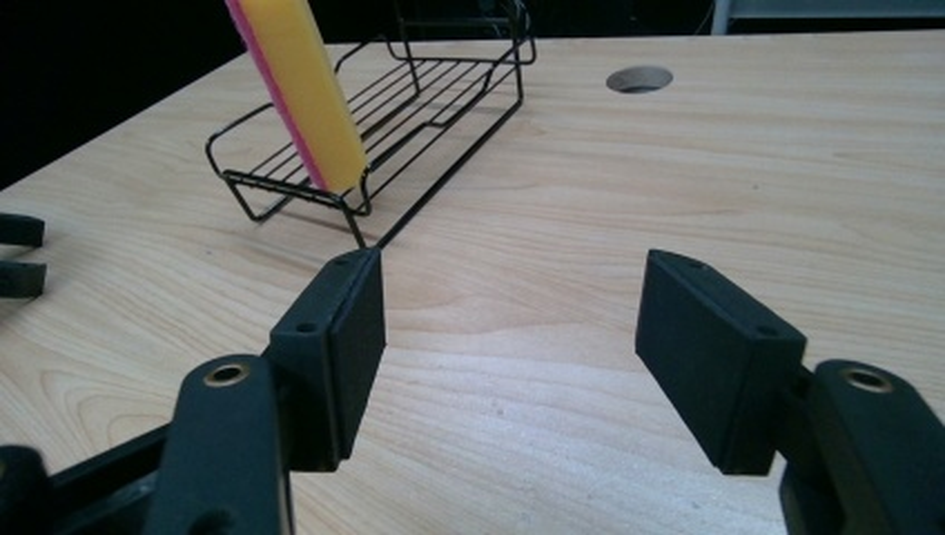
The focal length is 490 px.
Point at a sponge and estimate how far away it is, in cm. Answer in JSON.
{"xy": [277, 27], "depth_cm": 21.4}
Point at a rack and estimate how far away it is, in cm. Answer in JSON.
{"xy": [435, 90], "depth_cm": 44.1}
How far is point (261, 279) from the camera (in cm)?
29.0
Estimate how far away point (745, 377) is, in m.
0.070
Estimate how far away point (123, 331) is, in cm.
28.2
